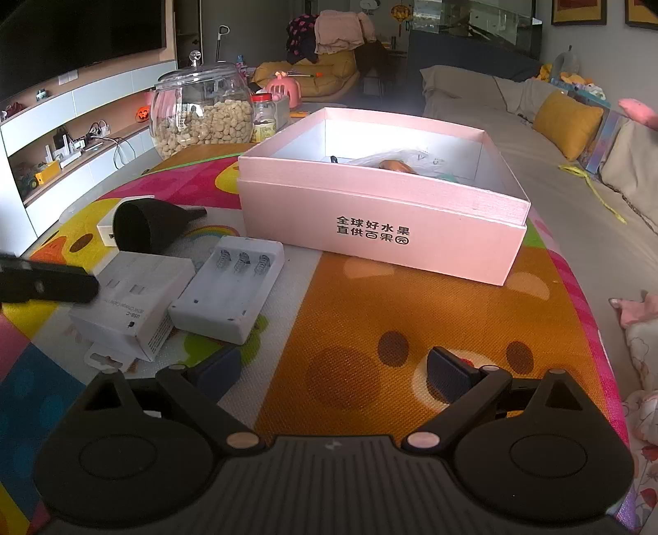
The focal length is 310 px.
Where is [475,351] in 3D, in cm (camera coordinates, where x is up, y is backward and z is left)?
(-4.1, -15.6, -8.0)

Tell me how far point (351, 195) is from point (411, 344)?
0.10 meters

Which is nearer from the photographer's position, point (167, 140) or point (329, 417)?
point (329, 417)

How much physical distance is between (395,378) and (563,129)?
50.57 inches

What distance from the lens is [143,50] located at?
1587mm

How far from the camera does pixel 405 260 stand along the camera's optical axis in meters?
0.21

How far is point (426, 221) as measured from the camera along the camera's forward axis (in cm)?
18.4

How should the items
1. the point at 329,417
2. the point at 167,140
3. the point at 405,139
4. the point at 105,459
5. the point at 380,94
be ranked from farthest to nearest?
1. the point at 380,94
2. the point at 167,140
3. the point at 405,139
4. the point at 329,417
5. the point at 105,459

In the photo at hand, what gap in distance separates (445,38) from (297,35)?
3.885 ft

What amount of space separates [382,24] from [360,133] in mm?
4912

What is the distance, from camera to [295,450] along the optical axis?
0.05 metres

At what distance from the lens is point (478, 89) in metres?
1.50

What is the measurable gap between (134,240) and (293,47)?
257.5 centimetres

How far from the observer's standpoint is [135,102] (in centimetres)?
184.0

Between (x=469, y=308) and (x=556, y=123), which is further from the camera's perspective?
(x=556, y=123)

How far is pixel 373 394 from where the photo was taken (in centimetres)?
14.0

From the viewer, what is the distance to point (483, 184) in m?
0.27

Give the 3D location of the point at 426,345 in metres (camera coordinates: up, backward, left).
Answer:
(-0.038, -0.162, -0.052)

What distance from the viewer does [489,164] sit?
0.26m

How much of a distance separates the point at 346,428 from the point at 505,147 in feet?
3.29

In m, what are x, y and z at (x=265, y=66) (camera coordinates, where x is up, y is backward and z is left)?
(1.518, -1.790, 0.488)

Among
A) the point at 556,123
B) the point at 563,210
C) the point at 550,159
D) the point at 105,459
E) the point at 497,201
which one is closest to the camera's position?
the point at 105,459

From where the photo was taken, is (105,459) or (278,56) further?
(278,56)
